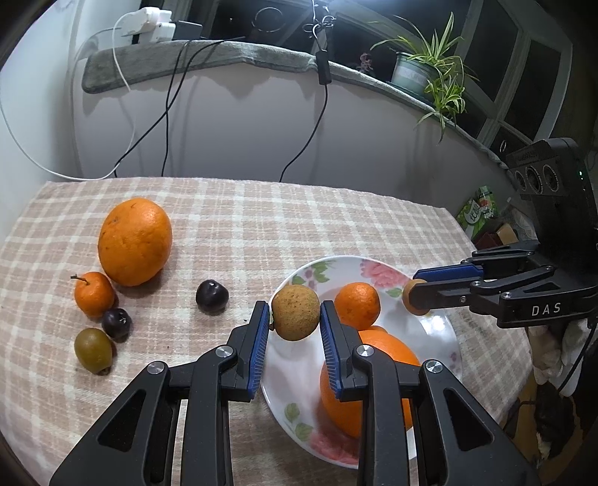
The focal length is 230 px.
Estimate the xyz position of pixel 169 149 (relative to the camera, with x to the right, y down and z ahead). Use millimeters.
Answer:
(-247, -195, 374)

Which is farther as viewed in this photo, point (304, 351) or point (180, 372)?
point (304, 351)

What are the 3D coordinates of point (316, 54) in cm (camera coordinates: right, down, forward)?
(3.8, -33.9, 29.3)

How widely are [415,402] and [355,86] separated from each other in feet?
1.570

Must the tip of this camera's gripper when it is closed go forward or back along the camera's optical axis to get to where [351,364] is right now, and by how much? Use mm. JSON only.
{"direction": "back", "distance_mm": 57}

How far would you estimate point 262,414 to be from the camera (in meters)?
0.124

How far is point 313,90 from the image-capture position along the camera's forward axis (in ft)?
1.154

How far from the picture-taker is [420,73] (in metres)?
0.370

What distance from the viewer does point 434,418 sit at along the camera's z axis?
0.043 m

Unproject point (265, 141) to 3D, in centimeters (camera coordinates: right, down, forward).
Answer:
(-5.7, -21.1, 41.7)

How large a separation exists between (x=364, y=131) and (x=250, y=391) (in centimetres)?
50.8

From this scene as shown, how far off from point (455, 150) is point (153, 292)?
2.469 feet

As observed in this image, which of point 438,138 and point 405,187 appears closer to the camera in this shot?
point 438,138

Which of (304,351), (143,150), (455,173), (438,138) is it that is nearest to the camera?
(304,351)

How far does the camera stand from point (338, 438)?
0.102 m

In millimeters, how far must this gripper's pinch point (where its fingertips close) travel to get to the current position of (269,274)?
86

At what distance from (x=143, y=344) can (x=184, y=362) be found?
0.035 metres

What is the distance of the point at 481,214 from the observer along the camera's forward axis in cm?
62.3

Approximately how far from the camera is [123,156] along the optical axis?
281 millimetres

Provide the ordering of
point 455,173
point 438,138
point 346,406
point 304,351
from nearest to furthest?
1. point 346,406
2. point 304,351
3. point 438,138
4. point 455,173

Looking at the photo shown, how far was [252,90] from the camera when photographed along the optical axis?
1.088 ft

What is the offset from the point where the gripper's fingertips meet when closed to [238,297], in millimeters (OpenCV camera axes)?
(-47, 7, 57)

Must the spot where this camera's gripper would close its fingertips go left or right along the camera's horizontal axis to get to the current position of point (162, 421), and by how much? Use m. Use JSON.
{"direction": "left", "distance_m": 0.040}

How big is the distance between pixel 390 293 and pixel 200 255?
18.5cm

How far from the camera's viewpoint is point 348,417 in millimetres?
98

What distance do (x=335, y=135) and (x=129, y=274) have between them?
1.457 feet

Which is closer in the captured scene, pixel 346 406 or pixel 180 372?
pixel 180 372
